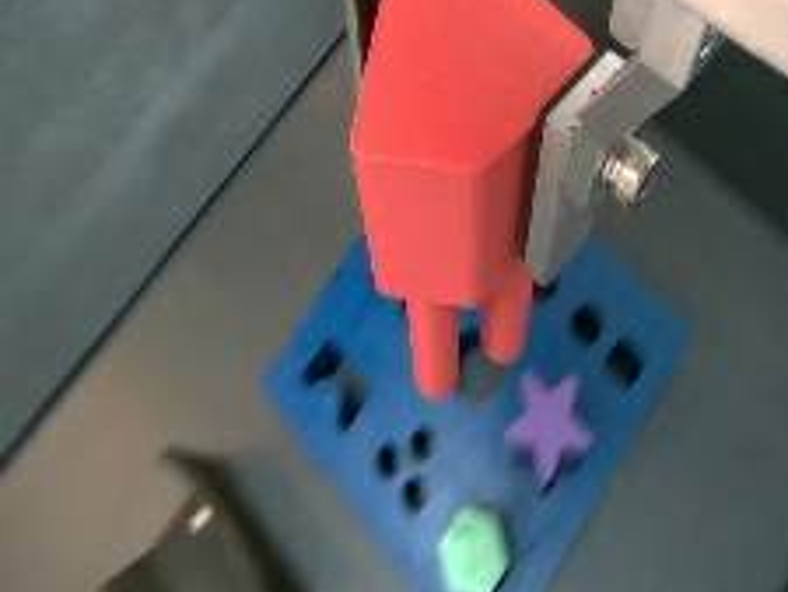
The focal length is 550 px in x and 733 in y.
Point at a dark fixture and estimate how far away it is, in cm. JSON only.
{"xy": [197, 586], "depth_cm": 43.7}
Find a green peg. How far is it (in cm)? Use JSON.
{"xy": [478, 548], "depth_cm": 32.5}
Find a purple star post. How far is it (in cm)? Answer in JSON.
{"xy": [551, 422], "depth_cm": 28.8}
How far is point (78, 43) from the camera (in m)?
0.468
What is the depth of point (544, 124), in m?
0.116
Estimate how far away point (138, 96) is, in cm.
49.1
